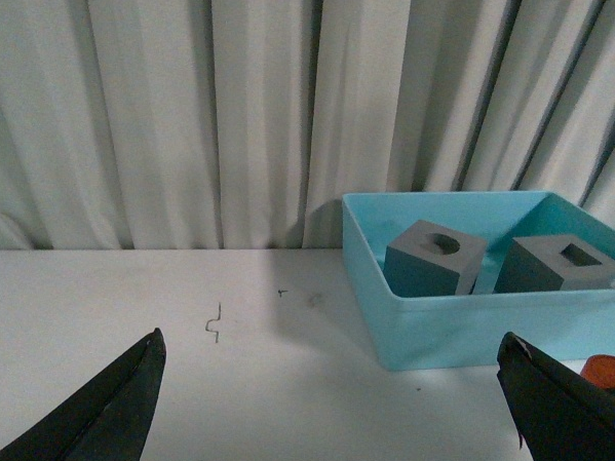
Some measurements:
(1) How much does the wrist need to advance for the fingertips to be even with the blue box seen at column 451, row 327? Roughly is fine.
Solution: 9 inches
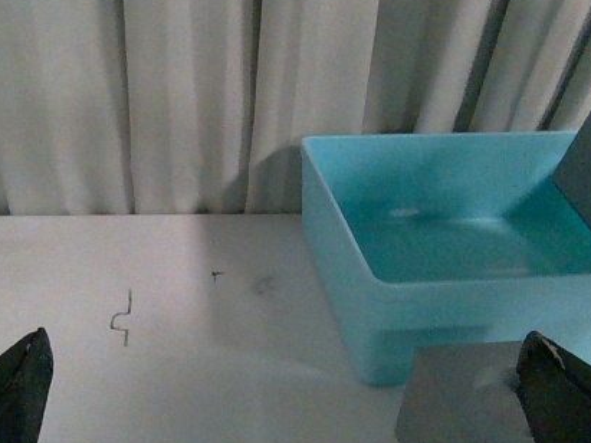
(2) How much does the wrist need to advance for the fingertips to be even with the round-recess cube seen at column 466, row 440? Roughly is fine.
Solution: 5 inches
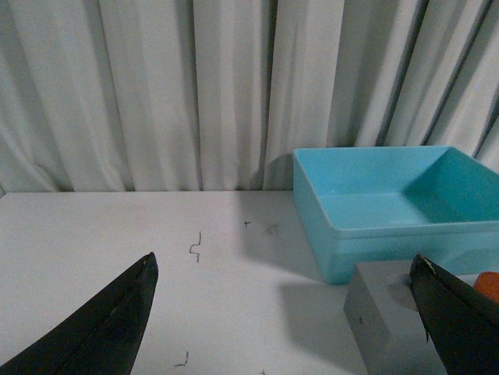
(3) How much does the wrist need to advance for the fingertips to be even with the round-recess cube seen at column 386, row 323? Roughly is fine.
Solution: 4 inches
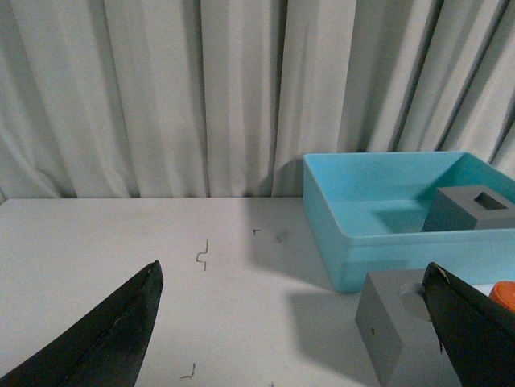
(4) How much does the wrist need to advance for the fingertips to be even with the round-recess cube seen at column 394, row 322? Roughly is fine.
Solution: 5 inches
